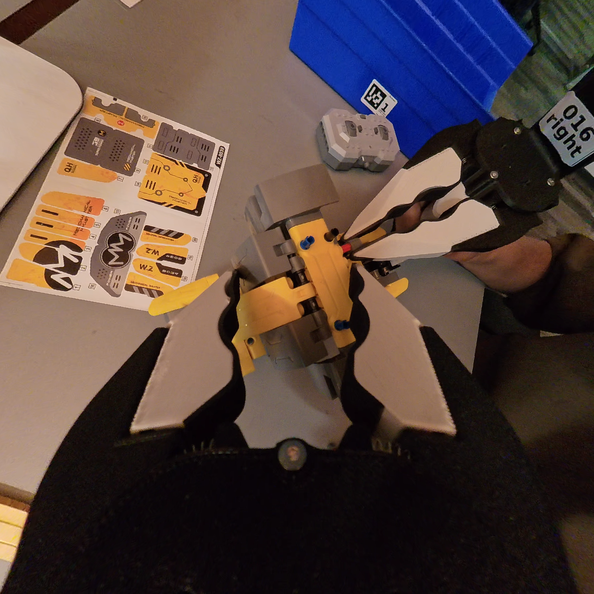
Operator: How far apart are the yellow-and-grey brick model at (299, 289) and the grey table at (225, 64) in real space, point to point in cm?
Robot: 31.4
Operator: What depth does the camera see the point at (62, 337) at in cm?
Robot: 18.8
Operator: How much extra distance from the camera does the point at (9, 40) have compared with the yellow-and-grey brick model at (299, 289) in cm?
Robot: 7.7
